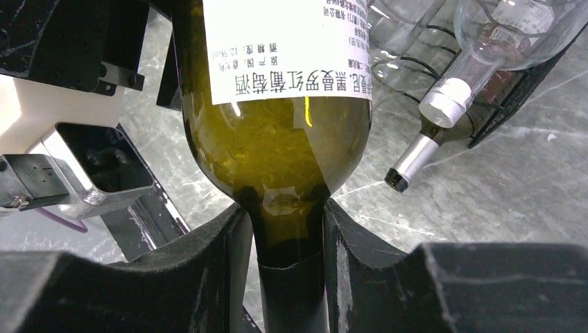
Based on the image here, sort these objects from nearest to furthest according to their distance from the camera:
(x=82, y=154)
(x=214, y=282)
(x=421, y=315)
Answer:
(x=421, y=315) → (x=214, y=282) → (x=82, y=154)

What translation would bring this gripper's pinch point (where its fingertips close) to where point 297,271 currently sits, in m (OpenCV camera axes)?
(0.005, 0.020, -0.039)

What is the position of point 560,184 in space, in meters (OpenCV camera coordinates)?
(0.312, 0.023, 0.355)

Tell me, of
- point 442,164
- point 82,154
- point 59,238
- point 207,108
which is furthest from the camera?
point 59,238

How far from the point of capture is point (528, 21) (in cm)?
22.6

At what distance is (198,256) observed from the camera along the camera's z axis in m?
0.073

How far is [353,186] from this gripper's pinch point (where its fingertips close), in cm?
27.8

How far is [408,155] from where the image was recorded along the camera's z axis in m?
0.349

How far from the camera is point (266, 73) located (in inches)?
3.64

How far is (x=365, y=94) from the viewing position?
0.105m

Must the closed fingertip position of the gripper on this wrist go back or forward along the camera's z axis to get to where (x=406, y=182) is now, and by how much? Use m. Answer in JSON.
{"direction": "forward", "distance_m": 0.195}

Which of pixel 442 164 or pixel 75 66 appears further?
pixel 442 164

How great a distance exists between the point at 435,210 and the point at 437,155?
0.238ft

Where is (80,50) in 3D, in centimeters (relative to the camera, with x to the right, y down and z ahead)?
(-9.0, -4.7, 12.2)

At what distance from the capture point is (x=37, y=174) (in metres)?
0.126

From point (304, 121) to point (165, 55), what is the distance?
1.723 feet

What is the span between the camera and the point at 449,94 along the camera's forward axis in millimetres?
241

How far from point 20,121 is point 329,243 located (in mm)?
133

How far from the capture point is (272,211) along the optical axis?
10.9cm

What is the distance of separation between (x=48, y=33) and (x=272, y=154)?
0.094 metres

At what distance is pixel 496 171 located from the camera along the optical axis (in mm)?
374

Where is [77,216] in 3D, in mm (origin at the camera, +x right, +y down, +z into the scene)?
(-103, 24, 137)

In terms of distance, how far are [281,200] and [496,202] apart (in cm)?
36.4

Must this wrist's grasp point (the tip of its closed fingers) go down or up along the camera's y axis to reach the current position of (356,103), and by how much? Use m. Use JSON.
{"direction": "up", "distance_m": 0.040}

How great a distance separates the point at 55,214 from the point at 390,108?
59.6cm

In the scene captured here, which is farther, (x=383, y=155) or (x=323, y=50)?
(x=383, y=155)
